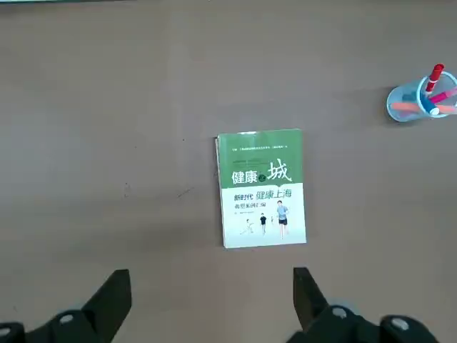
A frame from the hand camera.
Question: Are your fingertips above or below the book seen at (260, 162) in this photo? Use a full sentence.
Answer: In the photo, the fingertips are below the book seen at (260, 162).

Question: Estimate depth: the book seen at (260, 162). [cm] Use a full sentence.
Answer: Relative to the camera, the book sits at a depth of 57.1 cm.

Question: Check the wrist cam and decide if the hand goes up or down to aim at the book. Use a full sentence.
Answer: In the wrist camera image, pointing straight at the book requires the gripper to move up.

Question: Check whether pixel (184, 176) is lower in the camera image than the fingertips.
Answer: No.

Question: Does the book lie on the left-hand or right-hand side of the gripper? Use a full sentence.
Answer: With respect to the fingers, the book is located on the right.

